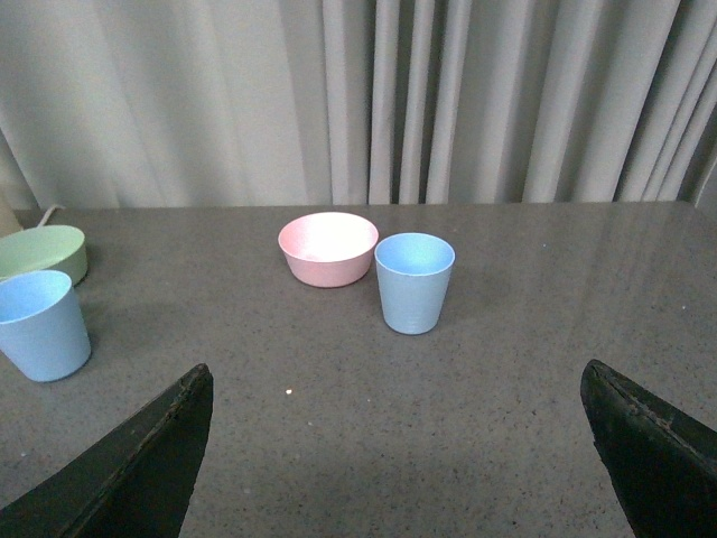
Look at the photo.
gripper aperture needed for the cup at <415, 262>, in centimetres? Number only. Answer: 6.4
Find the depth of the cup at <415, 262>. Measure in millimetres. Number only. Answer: 466
